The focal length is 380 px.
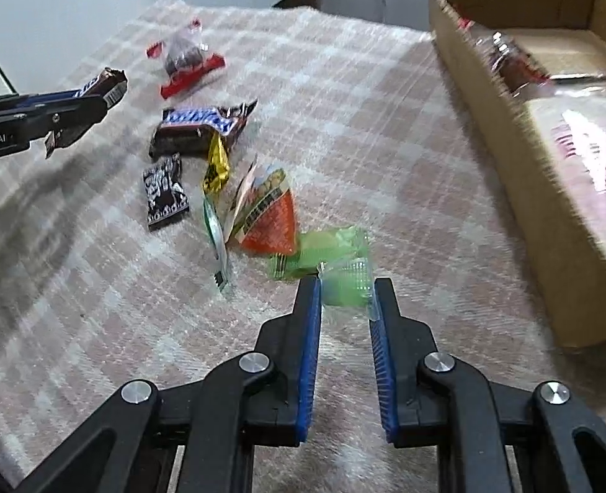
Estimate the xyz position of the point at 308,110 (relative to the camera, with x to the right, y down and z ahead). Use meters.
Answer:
(0.003, -0.086, 0.233)

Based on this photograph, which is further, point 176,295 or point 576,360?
point 176,295

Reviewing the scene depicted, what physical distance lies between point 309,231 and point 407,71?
13.8cm

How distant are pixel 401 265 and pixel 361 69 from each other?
0.152 meters

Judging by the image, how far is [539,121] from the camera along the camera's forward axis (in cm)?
14.4

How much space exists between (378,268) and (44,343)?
0.636 feet

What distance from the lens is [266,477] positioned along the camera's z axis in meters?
0.133

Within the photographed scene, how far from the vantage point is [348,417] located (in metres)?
0.141

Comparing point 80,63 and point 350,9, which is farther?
point 350,9

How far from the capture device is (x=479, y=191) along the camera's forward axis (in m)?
0.179

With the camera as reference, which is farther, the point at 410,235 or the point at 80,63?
the point at 80,63

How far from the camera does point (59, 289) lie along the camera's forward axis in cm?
20.0

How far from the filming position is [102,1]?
1.149 ft

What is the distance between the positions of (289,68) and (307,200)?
0.405 feet

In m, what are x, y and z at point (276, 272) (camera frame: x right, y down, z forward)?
(-0.013, 0.013, 0.181)

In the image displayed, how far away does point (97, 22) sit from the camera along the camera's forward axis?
1.189 ft

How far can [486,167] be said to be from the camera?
0.185 m
